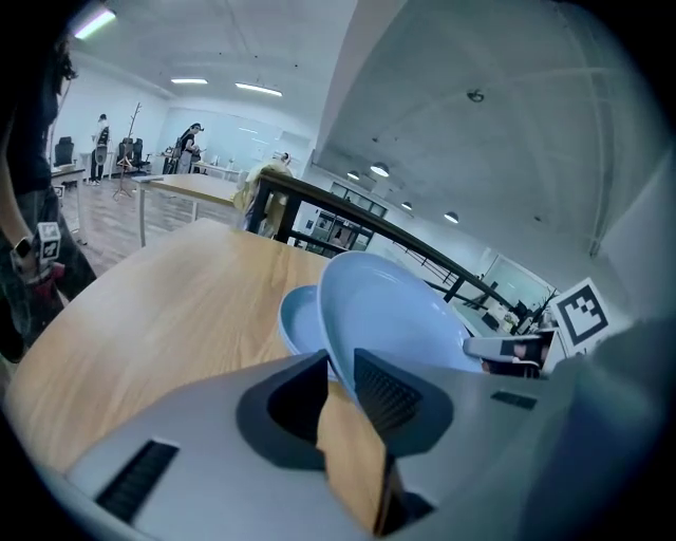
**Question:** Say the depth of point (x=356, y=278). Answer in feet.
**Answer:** 0.6

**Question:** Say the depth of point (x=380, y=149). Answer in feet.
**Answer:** 13.4

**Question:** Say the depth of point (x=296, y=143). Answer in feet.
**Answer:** 12.4

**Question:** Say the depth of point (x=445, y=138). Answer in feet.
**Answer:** 7.9

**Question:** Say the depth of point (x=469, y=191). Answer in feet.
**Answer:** 12.1

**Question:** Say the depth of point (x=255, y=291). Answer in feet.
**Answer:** 1.1

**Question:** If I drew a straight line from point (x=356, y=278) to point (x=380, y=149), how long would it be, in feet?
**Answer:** 18.2

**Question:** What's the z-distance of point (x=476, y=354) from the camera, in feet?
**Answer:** 0.5

